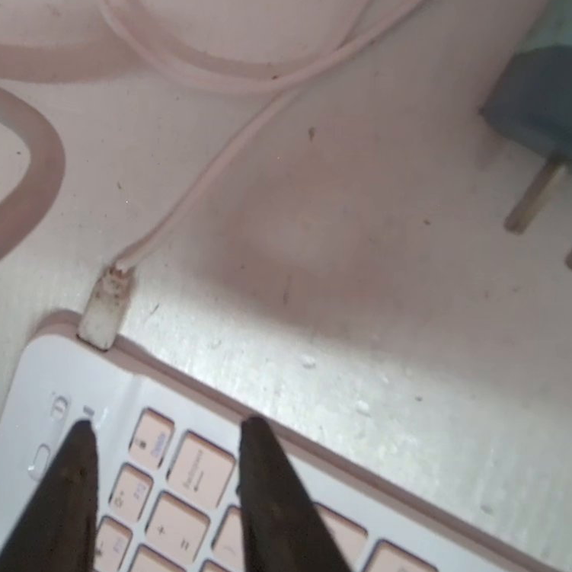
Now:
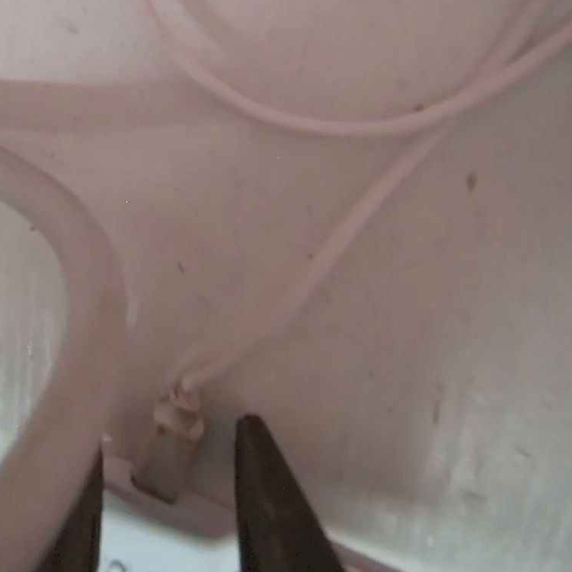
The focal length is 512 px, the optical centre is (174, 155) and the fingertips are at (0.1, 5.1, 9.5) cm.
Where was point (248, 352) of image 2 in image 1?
[161, 244]
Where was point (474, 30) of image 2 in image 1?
[314, 29]
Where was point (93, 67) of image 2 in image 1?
[68, 40]
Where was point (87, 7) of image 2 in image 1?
out of view
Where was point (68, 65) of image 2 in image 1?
[51, 37]
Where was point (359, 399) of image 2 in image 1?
[235, 283]
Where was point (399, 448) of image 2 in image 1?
[260, 319]
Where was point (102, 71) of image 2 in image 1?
[74, 43]
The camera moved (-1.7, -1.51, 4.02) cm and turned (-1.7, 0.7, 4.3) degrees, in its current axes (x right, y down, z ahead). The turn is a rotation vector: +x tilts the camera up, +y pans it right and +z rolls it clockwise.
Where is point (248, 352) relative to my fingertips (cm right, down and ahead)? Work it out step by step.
Match in image 1: (161, 244)
Lens distortion: small
Corrected for the turn = (161, 244) rotated by (1.7, -0.7, -4.3) degrees = (161, 229)
Parallax in y = 229 - 352 = -123 px
Pixels from centre = 229 - 155 = 74 px
Depth = (focal length * move down - pixels from centre * move ahead) / parallax = (512 * (-1.51) - 74 * 4.02) / (-123) = (-773.12 - 297.48) / (-123) = -1070.6 / (-123) = 8.7 cm
Right of the camera ≈ 1.3 cm
Down from the camera ≈ 3.1 cm
From the fingertips = (right, down, depth) - fingertips = (1.3, 3.1, 8.7) - (0.1, 5.1, 9.5) = (1.2, -2.0, -0.8) cm
Between the fingers? no
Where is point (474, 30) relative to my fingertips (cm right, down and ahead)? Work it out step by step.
Match in image 1: (314, 29)
Lens distortion: small
Corrected for the turn = (314, 29) rotated by (1.7, -0.7, -4.3) degrees = (298, 3)
Parallax in x = 298 - 474 = -176 px
Pixels from centre = 298 - 174 = 124 px
Depth = (focal length * move right - pixels from centre * move ahead) / parallax = (512 * (-1.7) - 124 * 4.02) / (-176) = (-870.4 - 498.48) / (-176) = -1368.88 / (-176) = 7.8 cm
Right of the camera = (x - centre x) * depth / focal length = (474 - 174) * 7.8 / 512 = 4.6 cm
Down from the camera = (y - centre y) * depth / focal length = (30 - 155) * 7.8 / 512 = -1.9 cm
From the fingertips = (right, down, depth) - fingertips = (4.6, -1.9, 7.8) - (0.1, 5.1, 9.5) = (4.5, -7.0, -1.7) cm
Between the fingers? no
